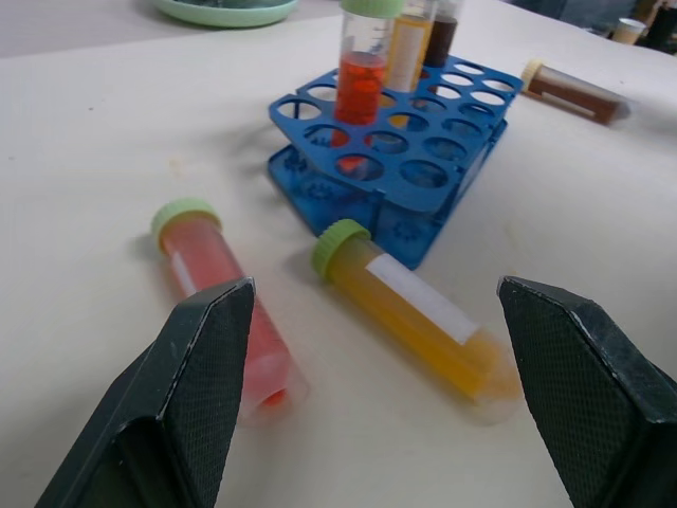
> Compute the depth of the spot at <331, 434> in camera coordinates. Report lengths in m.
0.155 m
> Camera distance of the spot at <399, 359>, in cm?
18.4 cm
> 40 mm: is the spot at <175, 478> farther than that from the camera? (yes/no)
yes
